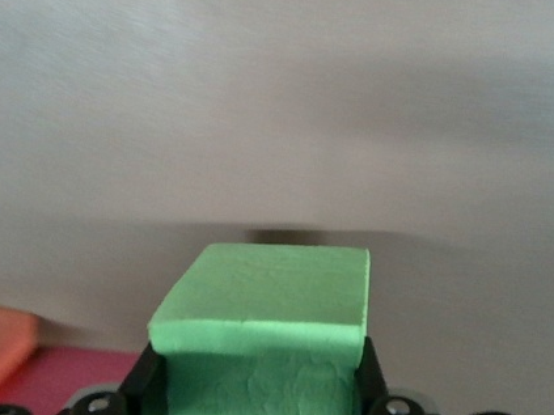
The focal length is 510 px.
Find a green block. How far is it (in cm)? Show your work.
Pixel: (258, 330)
Opposite edges: (168, 369), (355, 369)
Apparent span = 355 - 168 = 187 px
Physical span ≈ 5.1 cm
Depth = focal length * physical span / apparent span = 510 * 5.1 / 187 = 13.9 cm
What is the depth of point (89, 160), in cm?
21.4
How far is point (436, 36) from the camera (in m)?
0.197
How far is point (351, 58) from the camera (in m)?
0.201
